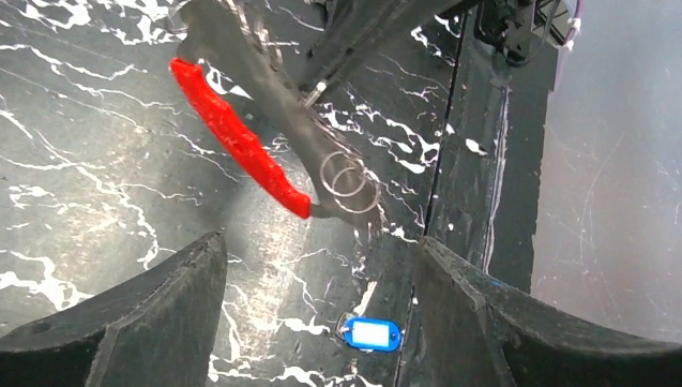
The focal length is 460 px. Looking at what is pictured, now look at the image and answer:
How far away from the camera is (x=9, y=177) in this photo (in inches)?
11.13

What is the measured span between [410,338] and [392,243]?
7.7 centimetres

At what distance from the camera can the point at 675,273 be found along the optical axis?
0.537m

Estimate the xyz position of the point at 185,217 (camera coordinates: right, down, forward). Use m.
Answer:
(-0.110, 0.017, 0.323)

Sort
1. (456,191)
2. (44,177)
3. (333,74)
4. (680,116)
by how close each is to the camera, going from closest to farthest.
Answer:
(333,74) → (44,177) → (456,191) → (680,116)

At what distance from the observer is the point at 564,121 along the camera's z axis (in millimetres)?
525

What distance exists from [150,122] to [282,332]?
0.179m

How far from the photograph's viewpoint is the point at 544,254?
0.457 metres

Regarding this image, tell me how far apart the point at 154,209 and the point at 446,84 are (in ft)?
0.991

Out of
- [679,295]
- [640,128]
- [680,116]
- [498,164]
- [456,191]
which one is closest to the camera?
[456,191]

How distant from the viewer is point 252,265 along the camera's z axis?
1.097 feet

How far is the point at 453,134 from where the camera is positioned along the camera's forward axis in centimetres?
45.1

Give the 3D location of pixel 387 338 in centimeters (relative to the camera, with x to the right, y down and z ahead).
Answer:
(3.5, 11.1, 35.9)

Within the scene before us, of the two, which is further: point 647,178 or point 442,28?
point 647,178

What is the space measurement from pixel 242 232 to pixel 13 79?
184mm

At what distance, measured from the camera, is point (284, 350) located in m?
0.328

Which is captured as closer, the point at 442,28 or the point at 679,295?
the point at 442,28

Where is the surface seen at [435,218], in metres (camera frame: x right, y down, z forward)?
(0.084, 0.022, 0.418)

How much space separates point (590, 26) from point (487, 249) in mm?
365

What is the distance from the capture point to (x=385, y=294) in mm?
374

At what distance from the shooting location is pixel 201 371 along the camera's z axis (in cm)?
12.2

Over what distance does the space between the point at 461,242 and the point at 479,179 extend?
0.068 m

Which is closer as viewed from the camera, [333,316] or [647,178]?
[333,316]
